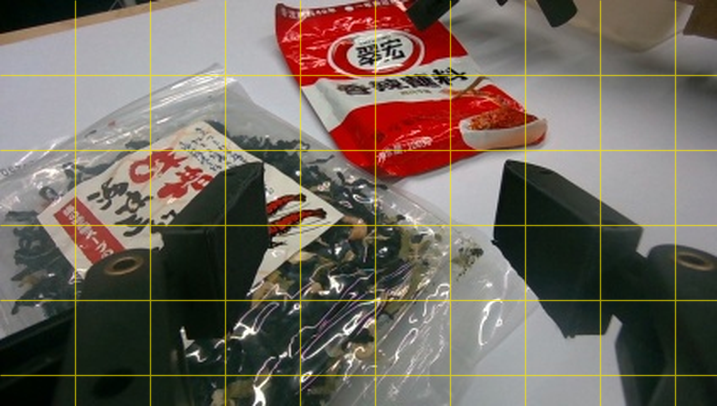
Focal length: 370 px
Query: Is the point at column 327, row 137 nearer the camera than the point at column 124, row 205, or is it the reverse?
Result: It looks like the point at column 124, row 205 is nearer.
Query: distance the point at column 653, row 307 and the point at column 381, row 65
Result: ~28.8cm
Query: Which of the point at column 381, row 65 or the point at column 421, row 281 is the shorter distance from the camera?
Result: the point at column 421, row 281
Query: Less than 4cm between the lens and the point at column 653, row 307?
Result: no
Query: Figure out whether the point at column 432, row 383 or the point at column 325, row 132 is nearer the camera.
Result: I'd say the point at column 432, row 383.
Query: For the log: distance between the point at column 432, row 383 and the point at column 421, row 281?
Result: Approximately 4.3cm.
